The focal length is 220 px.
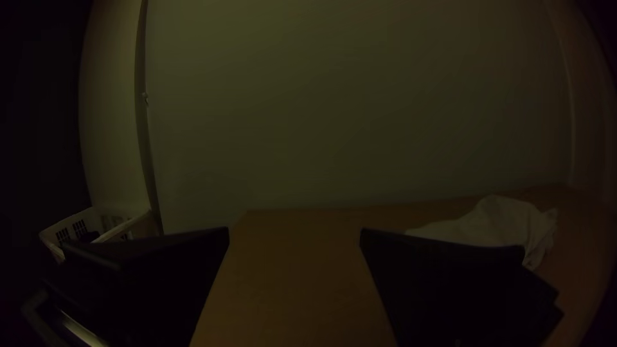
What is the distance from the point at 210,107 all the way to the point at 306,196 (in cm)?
37.6

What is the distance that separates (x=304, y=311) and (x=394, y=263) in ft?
0.630

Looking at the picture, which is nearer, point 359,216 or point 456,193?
point 359,216

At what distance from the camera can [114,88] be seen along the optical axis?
64.0 centimetres

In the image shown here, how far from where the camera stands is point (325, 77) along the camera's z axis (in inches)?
20.79

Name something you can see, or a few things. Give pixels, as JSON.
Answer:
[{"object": "cloth", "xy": [508, 225]}]

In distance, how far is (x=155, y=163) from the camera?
66.6 centimetres

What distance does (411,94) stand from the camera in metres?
0.503

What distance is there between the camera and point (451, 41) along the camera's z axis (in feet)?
1.430

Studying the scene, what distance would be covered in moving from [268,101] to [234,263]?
414 mm

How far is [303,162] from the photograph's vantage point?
0.586m

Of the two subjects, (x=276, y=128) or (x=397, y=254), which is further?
(x=276, y=128)

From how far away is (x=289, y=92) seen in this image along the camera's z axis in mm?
551

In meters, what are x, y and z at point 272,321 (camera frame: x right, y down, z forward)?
(-0.024, 0.160, 0.205)

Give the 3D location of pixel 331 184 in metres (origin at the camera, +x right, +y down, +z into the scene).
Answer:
(0.097, 0.021, 0.587)

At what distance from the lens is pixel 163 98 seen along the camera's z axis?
608mm

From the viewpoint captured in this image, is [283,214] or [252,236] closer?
[252,236]

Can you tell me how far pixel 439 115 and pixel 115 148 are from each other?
1.167 meters
